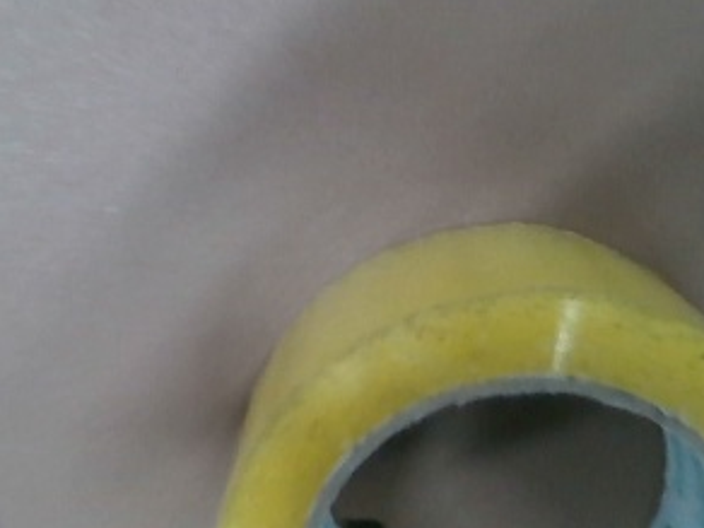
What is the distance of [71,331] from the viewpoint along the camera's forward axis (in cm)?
22.0

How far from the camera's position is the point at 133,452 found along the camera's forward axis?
8.93 inches

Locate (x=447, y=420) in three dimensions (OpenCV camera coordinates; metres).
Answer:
(0.022, 0.036, 0.223)

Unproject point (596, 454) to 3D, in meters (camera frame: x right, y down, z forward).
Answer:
(0.055, 0.044, 0.225)

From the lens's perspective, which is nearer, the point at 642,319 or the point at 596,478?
the point at 642,319

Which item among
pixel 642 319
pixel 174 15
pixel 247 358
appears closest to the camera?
pixel 642 319

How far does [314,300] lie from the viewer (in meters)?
0.213

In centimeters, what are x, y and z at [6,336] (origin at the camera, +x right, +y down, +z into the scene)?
(-8.5, 1.8, 22.1)

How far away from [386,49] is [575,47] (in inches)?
1.51

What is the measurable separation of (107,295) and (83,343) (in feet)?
0.048

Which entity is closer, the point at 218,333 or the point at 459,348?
the point at 459,348

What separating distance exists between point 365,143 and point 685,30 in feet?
0.226

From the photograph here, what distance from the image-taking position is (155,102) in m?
0.204

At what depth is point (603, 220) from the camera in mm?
208

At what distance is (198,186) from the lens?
0.684ft

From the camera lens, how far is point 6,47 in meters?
0.202

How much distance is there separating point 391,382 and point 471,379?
1.3 cm

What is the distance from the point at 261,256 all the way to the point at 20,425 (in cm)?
7.6

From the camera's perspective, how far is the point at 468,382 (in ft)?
0.528

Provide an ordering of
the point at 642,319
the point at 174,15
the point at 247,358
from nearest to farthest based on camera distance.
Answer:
the point at 642,319 < the point at 174,15 < the point at 247,358

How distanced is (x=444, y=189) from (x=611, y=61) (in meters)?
0.043

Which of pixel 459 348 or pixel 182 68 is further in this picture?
pixel 182 68

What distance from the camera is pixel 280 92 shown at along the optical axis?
0.202 meters
